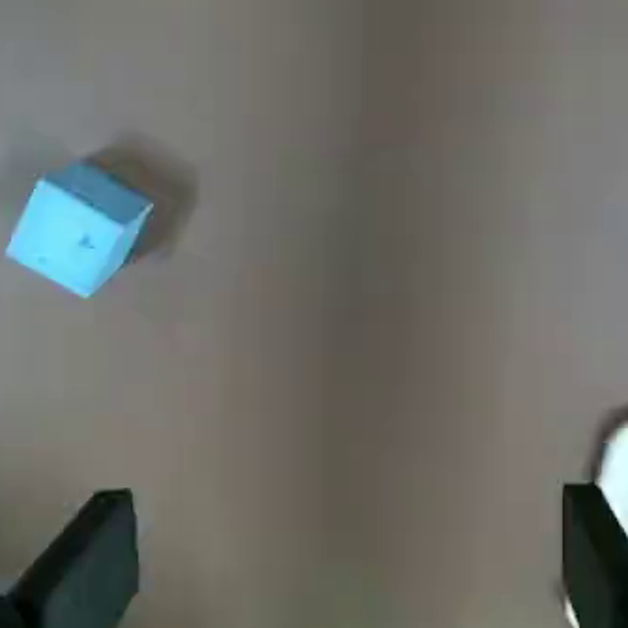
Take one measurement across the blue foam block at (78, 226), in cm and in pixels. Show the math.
True size ≈ 8.0 cm
Edge pixels: (49, 279), (108, 173)
Apparent size = √((108 - 49)² + (279 - 173)²) = 121 px
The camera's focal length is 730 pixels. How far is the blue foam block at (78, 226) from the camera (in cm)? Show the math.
Distance = focal length × true size / apparent size = 730 × 8.0 / 121 = 48.3 cm
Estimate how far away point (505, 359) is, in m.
0.539
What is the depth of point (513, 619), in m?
0.623
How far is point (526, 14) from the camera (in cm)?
45.6
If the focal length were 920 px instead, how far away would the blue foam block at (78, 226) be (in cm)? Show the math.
Distance = focal length × true size / apparent size = 920 × 8.0 / 121 = 60.8 cm
